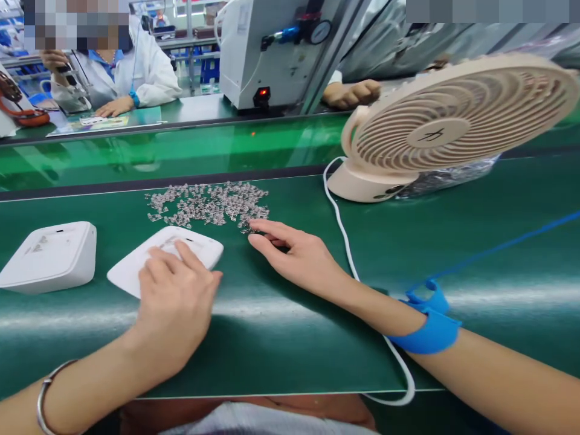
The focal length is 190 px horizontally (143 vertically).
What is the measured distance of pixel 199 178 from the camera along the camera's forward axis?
27.89 inches

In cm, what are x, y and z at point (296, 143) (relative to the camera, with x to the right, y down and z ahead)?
(1.7, -34.5, 79.3)

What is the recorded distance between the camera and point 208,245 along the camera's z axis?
0.773 feet

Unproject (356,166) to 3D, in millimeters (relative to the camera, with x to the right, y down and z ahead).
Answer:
(83, -96, 368)

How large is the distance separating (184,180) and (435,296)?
690 millimetres

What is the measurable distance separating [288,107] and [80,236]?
0.72m

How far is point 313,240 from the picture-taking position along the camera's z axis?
235mm

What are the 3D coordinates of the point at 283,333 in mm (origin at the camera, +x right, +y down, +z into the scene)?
(-5, 154, 216)

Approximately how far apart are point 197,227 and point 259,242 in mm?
99

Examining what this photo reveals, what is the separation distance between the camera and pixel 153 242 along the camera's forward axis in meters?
0.20

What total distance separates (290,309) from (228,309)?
0.07m

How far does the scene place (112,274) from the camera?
145 millimetres

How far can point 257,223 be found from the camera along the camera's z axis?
0.27 metres

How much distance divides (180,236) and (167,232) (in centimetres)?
2.0

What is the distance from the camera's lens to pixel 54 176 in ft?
1.53

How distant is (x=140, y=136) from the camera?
0.84m

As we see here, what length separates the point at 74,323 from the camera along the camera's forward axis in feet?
0.42
